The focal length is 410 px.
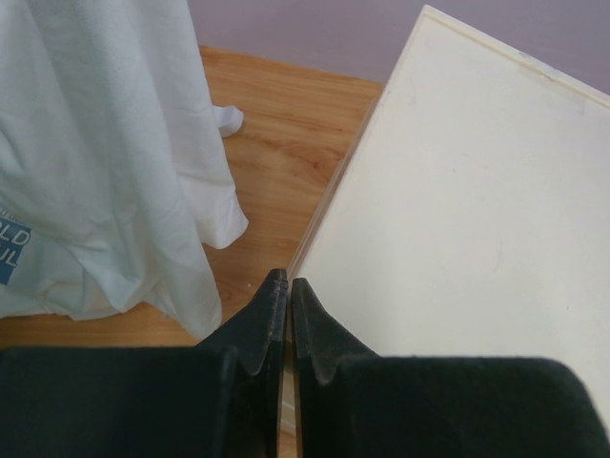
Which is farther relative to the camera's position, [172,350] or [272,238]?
[272,238]

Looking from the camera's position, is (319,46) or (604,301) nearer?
(604,301)

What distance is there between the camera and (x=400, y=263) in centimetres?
16.9

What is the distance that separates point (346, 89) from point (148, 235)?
44.4 centimetres

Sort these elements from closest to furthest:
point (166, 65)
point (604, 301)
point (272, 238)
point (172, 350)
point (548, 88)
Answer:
1. point (172, 350)
2. point (166, 65)
3. point (604, 301)
4. point (548, 88)
5. point (272, 238)

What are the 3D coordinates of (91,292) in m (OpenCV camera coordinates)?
(-0.139, 0.041, 0.261)

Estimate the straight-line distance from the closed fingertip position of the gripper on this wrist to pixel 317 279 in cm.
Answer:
1.4

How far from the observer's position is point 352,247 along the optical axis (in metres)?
0.167

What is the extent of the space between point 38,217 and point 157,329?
0.696 ft

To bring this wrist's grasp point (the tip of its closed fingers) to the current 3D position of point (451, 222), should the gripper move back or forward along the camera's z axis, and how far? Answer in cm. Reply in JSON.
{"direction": "forward", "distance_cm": 3.6}

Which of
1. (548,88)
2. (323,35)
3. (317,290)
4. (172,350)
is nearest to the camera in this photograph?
(172,350)

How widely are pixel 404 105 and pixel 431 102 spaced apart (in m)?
0.016

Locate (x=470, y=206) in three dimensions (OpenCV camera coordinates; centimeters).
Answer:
(7.6, -1.0, 19.2)

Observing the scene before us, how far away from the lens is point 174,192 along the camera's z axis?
137 millimetres

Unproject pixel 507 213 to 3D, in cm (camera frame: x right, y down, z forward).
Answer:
(9.5, -0.7, 19.5)

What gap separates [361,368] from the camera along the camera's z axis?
0.033m

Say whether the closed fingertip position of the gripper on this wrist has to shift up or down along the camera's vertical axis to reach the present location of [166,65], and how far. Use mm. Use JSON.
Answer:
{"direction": "up", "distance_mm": 68}

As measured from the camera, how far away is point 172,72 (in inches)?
4.81

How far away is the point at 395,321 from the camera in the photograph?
15.8cm

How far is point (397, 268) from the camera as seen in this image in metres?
0.168

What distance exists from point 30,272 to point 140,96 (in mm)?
288

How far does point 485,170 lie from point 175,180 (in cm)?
14.9

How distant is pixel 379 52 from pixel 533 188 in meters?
0.373

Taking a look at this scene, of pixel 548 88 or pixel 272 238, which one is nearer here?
pixel 548 88

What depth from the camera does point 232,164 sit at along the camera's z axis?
452 millimetres

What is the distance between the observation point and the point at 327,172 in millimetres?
478

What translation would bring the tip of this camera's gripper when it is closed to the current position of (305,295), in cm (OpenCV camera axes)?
(0.6, -0.1, -3.1)
